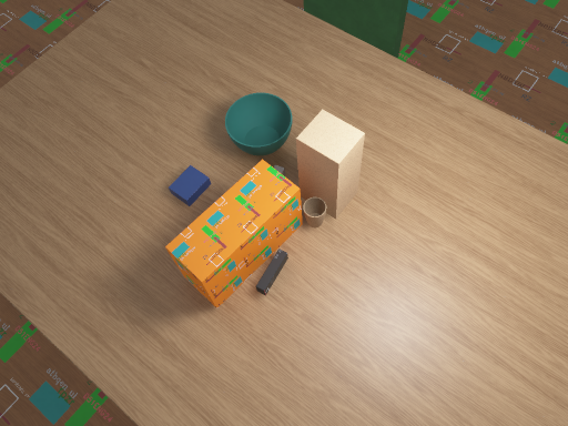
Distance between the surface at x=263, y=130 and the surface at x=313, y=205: 243 mm
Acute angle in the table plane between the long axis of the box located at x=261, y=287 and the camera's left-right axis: 60°
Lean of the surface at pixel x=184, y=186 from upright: 90°
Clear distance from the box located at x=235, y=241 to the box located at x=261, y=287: 11 mm
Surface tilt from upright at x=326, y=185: 0°
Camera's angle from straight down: 28°
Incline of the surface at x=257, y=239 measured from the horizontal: 90°
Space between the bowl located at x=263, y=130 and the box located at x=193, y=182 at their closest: 90 mm
